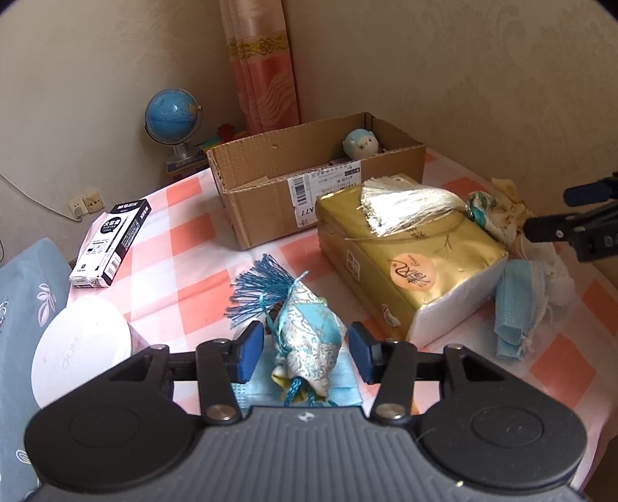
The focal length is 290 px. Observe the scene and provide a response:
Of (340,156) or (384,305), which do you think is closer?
(384,305)

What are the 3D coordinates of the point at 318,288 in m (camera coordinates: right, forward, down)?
(0.011, 0.243, 0.024)

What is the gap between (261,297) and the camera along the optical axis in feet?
0.784

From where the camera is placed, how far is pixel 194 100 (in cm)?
86.7

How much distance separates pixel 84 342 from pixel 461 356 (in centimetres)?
20.9

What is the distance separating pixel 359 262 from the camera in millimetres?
196

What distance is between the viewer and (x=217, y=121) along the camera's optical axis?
1083 mm

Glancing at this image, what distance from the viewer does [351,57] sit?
19.33 inches

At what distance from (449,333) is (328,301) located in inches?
3.95

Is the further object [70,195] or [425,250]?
[70,195]

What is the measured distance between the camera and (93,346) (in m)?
0.140

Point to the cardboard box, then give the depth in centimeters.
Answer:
[317,181], 26.0 centimeters

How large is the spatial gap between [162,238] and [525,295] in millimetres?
382

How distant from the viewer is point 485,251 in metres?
0.171

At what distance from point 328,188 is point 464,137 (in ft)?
0.827

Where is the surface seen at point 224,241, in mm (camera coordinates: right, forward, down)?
(-88, 304, -20)

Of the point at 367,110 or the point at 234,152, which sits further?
the point at 367,110

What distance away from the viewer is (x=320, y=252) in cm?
27.2
